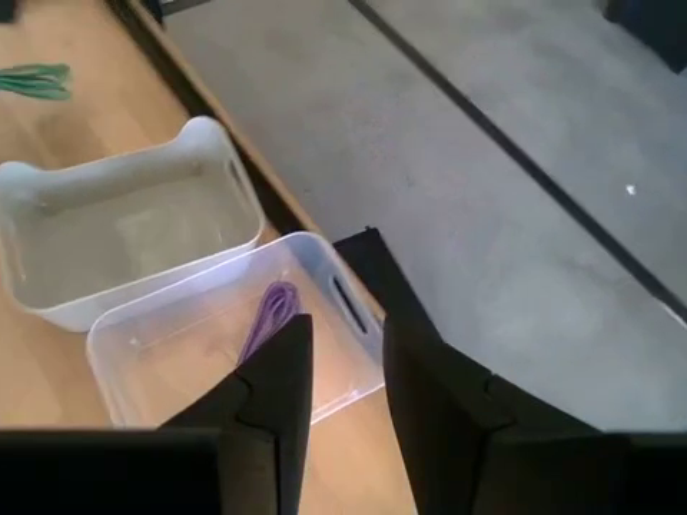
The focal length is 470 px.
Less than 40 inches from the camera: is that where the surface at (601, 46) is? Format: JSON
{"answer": false}
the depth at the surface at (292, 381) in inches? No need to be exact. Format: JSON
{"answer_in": 3}
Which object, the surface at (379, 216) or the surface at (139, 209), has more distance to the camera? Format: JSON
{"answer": "surface at (379, 216)"}
